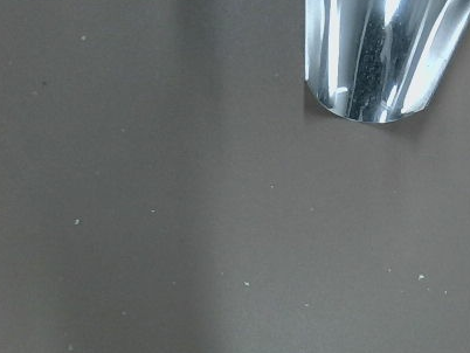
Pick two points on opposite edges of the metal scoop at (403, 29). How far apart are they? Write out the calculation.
Real size ≈ 8.6 cm
Edge pixels: (305, 29), (465, 29)
Size in the image = 465 − 305 = 160 px
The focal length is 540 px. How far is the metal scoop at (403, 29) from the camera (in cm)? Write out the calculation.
Depth = focal length × real size ÷ size in the image = 540 × 8.6 ÷ 160 = 29.0 cm
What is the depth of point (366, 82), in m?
0.297
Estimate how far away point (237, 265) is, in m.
0.315
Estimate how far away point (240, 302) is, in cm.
31.7
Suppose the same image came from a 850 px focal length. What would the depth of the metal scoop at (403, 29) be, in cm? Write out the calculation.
Depth = focal length × real size ÷ size in the image = 850 × 8.6 ÷ 160 = 45.7 cm
